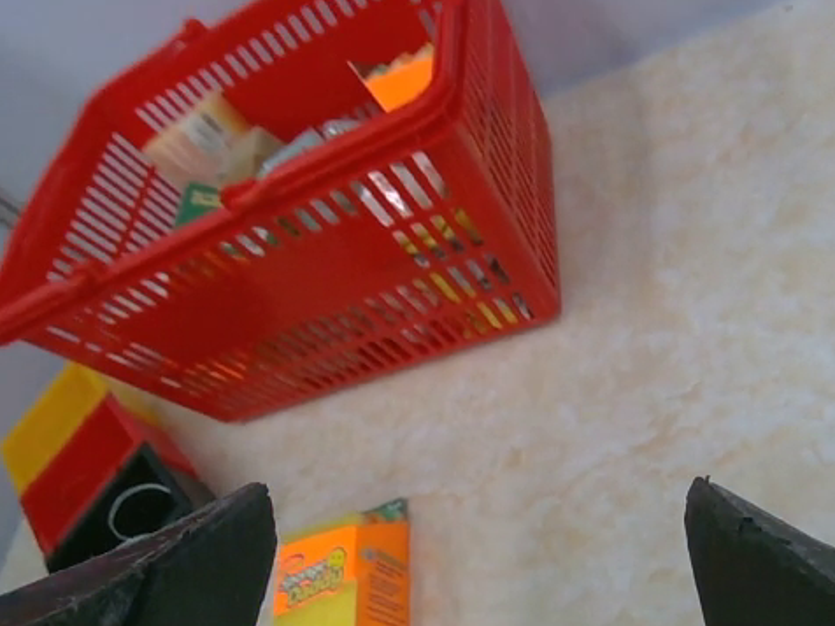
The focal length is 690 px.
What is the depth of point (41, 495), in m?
0.707
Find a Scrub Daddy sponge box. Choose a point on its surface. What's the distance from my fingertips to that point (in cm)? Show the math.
Where the fingertips would meet: at (480, 497), depth ≈ 14.9 cm
Scrub Daddy sponge box: at (341, 600), depth ≈ 45.3 cm
Forward = object depth - fingertip depth = 45.3 - 14.9 = 30.4 cm
Right of the fingertips ≈ -10.0 cm
Down from the fingertips ≈ 11.0 cm
Straight-line distance = sqrt(forward^2 + right^2 + down^2) = sqrt(30.4^2 + (-10.0)^2 + 11.0^2) = 33.8 cm
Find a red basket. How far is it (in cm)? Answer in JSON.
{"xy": [395, 248], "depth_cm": 47.3}
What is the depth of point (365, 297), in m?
0.521
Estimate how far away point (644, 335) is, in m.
0.523
